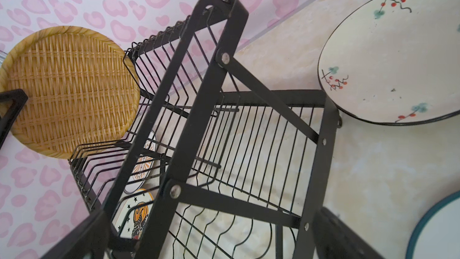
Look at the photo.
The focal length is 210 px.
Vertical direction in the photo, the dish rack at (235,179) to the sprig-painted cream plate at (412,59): up.
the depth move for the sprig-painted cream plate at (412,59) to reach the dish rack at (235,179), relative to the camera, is farther
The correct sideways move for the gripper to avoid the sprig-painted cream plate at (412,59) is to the left.
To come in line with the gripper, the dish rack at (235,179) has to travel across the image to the left.
